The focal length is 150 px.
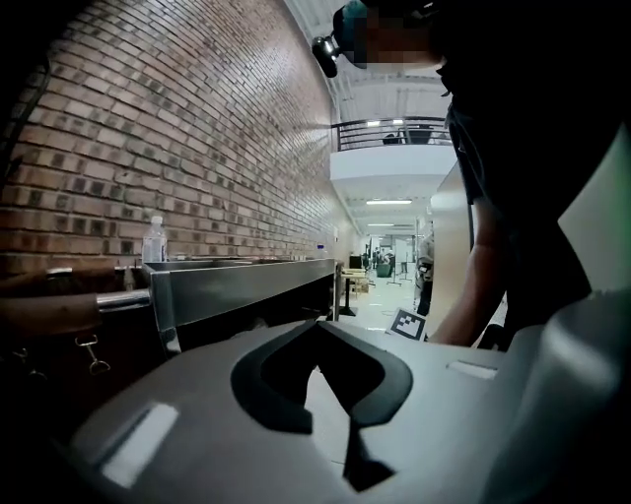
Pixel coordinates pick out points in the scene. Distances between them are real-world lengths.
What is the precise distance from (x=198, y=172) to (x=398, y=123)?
12.034 ft

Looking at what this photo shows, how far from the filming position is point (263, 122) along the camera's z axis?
2.885 feet

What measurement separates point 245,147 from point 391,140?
2.97 meters

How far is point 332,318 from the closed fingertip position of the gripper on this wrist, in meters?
0.78

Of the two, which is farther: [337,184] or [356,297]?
[356,297]

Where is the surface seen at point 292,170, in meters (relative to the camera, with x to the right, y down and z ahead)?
(-0.221, -0.781, 1.329)

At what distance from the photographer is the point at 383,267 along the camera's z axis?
5.08 meters

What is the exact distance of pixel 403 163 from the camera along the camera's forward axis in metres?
2.11

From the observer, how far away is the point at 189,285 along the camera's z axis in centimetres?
17.0

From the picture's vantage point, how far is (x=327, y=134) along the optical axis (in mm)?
2421

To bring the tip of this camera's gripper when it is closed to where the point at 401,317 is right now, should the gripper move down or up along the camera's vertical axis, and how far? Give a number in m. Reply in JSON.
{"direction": "down", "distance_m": 0.060}

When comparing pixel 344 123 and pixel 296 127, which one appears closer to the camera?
pixel 296 127

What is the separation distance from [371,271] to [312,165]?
442.3cm

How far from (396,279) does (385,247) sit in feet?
3.96

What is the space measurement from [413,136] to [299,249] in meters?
3.14

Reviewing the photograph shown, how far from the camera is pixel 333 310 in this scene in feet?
2.75

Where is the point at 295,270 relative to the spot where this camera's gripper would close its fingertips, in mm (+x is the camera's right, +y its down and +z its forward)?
(-66, 3, 320)

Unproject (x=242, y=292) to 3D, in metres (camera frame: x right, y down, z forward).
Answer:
(-0.136, 0.078, 0.256)

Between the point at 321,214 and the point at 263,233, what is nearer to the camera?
the point at 263,233

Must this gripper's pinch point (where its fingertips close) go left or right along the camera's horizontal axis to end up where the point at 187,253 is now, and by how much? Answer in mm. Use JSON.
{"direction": "left", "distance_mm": 550}

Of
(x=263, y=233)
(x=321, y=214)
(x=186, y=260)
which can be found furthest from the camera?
(x=321, y=214)

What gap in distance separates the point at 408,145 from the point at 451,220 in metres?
1.94

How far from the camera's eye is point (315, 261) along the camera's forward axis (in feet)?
1.83

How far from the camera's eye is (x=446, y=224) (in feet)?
3.86

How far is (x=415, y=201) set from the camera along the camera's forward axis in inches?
129.50

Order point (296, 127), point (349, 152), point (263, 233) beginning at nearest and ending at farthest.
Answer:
point (263, 233) < point (296, 127) < point (349, 152)

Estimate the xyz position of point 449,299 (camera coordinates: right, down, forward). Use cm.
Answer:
(122.9, 44.8, 105.7)
